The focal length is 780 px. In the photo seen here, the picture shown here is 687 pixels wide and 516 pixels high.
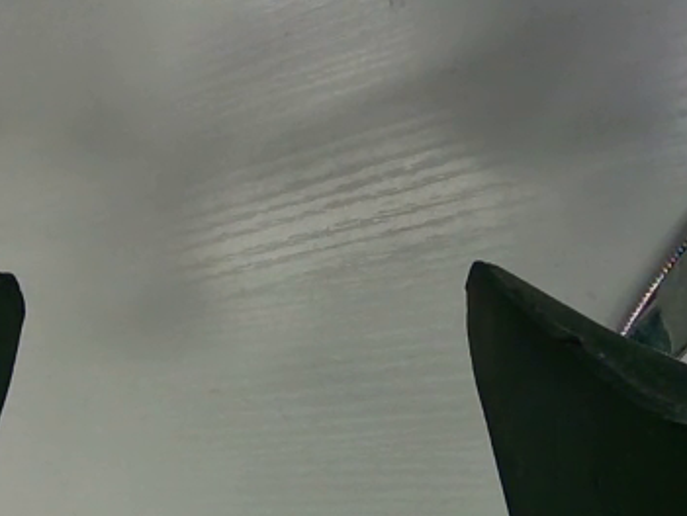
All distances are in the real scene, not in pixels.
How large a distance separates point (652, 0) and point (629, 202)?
0.148 ft

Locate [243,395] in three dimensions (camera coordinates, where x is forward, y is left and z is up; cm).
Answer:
(24.3, 3.1, -4.2)

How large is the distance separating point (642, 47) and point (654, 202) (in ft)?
0.12

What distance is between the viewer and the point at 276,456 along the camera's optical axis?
9.87 inches

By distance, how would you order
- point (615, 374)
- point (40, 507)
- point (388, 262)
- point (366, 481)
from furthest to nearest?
1. point (40, 507)
2. point (366, 481)
3. point (388, 262)
4. point (615, 374)

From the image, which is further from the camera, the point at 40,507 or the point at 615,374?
the point at 40,507

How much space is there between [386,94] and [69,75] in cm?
9.1

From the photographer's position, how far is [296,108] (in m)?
0.19

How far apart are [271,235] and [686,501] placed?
14.9 cm

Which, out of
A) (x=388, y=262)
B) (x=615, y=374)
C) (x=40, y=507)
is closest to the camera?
(x=615, y=374)

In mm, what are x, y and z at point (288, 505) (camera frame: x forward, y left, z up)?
(259, 18, -80)

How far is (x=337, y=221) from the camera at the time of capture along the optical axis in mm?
205

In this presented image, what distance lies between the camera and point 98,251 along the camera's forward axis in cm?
23.4

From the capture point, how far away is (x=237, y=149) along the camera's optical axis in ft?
0.67

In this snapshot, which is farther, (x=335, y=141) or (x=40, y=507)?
(x=40, y=507)

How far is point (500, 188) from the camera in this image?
189 millimetres

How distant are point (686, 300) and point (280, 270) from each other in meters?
0.10

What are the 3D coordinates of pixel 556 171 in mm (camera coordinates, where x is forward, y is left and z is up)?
(183, -49, 20)

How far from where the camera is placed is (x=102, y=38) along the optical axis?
0.657ft

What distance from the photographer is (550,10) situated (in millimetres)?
167

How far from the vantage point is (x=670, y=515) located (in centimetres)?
8.0

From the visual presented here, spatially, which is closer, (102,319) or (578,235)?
(578,235)

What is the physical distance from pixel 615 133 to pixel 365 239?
66mm
